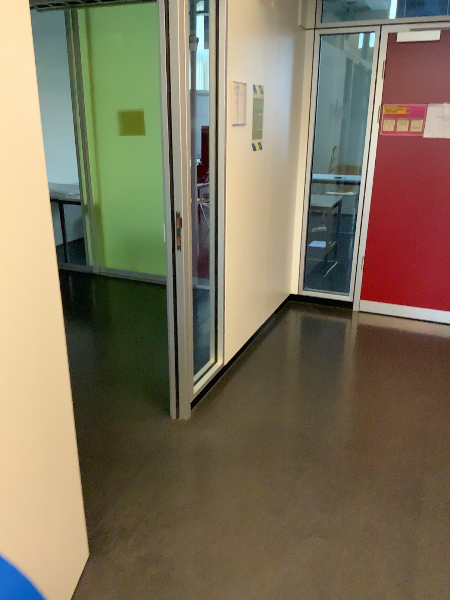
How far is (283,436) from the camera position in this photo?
2.53 meters

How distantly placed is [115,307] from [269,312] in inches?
51.7

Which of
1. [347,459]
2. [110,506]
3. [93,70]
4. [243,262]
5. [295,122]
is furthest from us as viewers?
[93,70]

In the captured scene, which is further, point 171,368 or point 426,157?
point 426,157

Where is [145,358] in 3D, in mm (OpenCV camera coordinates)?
(-530, 439, 3352)

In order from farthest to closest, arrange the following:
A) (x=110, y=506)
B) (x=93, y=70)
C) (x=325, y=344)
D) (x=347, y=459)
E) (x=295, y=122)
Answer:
1. (x=93, y=70)
2. (x=295, y=122)
3. (x=325, y=344)
4. (x=347, y=459)
5. (x=110, y=506)

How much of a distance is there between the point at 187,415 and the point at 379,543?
116 centimetres

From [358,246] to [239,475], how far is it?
7.95 feet

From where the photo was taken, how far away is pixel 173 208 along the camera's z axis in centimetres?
231

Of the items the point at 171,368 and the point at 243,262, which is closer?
the point at 171,368

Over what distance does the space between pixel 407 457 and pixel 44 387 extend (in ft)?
5.77

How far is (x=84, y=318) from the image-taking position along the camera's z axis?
4.03m

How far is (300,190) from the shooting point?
407 cm

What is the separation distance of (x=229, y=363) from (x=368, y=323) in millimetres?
1313

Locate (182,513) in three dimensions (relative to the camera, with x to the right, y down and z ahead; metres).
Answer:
(-0.17, 0.90, 2.03)

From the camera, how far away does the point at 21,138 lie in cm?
118

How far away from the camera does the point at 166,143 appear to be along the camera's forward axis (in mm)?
2225

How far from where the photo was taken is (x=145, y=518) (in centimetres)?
200

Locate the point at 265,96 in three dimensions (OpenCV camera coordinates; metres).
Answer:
(0.26, -1.24, 3.14)

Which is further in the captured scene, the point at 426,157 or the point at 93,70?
the point at 93,70

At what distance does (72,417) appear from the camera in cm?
261

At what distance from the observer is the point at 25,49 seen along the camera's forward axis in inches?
45.7

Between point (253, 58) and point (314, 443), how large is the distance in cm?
219
